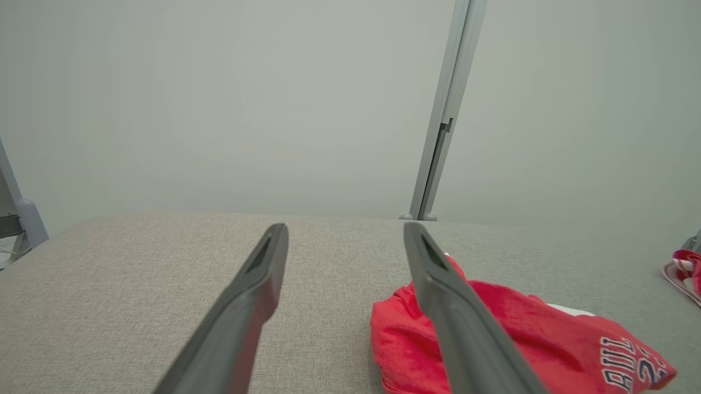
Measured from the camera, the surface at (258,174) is 70.0 centimeters away.
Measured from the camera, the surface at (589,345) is 18.3 centimeters away.
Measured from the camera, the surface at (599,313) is 29.8 centimeters away.
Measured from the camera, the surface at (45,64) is 56.2 centimeters away.
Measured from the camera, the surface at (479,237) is 44.7 centimeters away.
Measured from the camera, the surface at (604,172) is 78.9 centimeters away.
